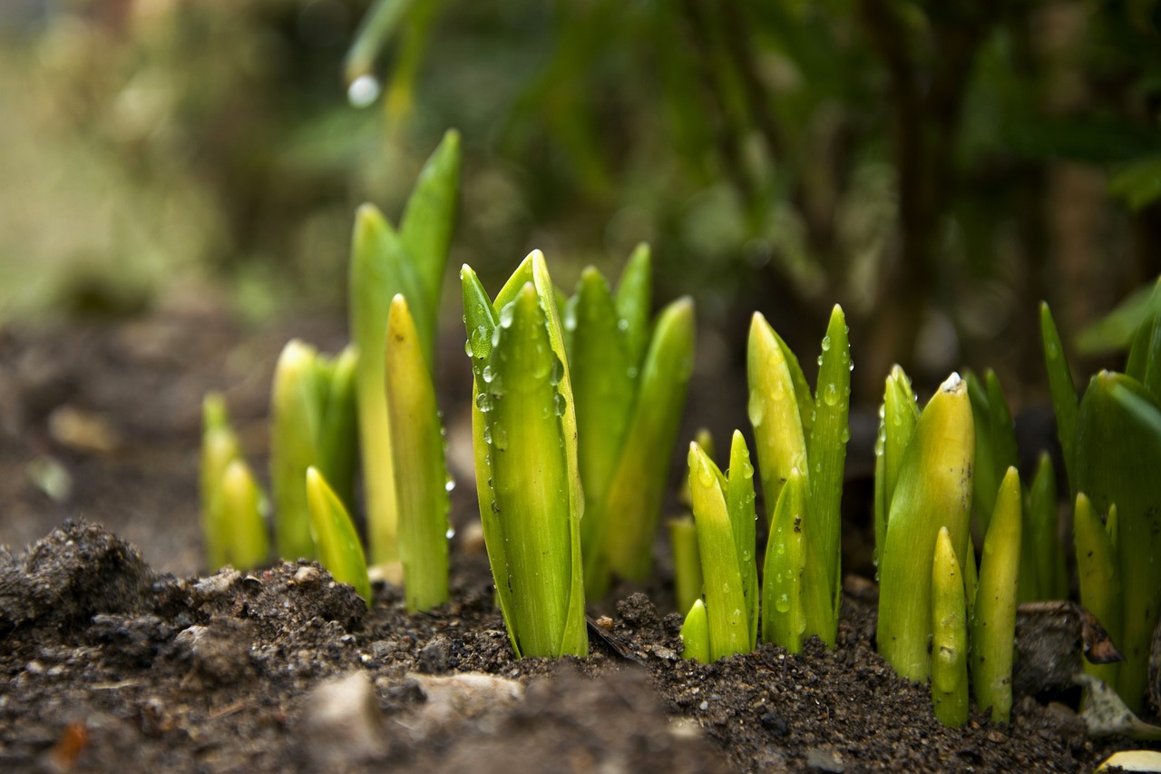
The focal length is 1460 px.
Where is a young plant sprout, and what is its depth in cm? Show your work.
Position in the image: (370, 311)
Opposite edges: (374, 563), (447, 133)
Apparent size = √((447 - 374)² + (563 - 133)²) = 436 px
Real size ≈ 10.0 cm
Depth = focal length · real size / apparent size = 1460 · 10.0 / 436 = 33.5 cm
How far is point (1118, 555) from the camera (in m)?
0.283
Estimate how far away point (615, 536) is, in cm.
33.2
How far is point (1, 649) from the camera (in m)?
0.272
